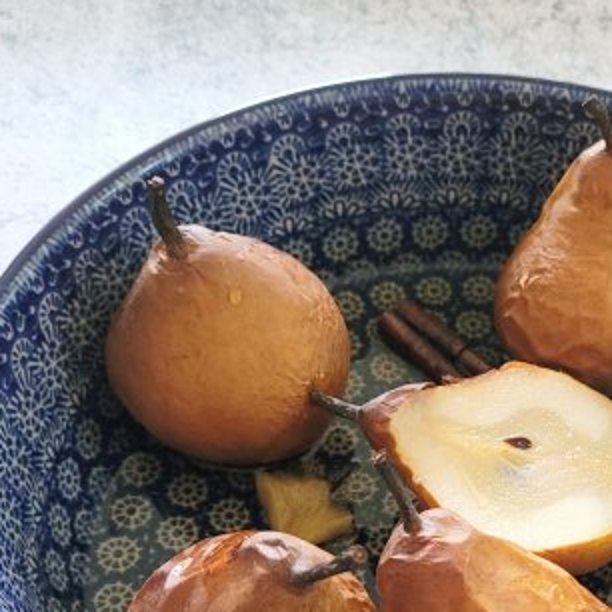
From this vantage point, how far off is the cinnamon stick located at (x=443, y=339)?
a. 1.544 m
b. 0.570 m
c. 0.938 m
=> b.
Distance of the halved pear located at (x=521, y=459) from the lens?
a. 0.279 m
b. 0.523 m
=> b.
The surface at (x=549, y=459): more than 1 m from the lens or not?
a. Yes
b. No
=> b.
What distance is the pear stem located at (x=165, y=219) from the camera at?
a. 0.786 m
b. 0.498 m
=> b.
How far off is the cinnamon stick located at (x=443, y=339) from the halved pear located at (x=521, y=459)?
a. 0.063 m
b. 0.125 m
=> a.
What distance is the surface at (x=399, y=445) from the camera at?
a. 1.018 m
b. 3.969 m
c. 0.516 m
d. 2.010 m
=> c.
Judge whether the surface at (x=539, y=289) lies more than 0.9 m away from the camera.
a. Yes
b. No
=> b.
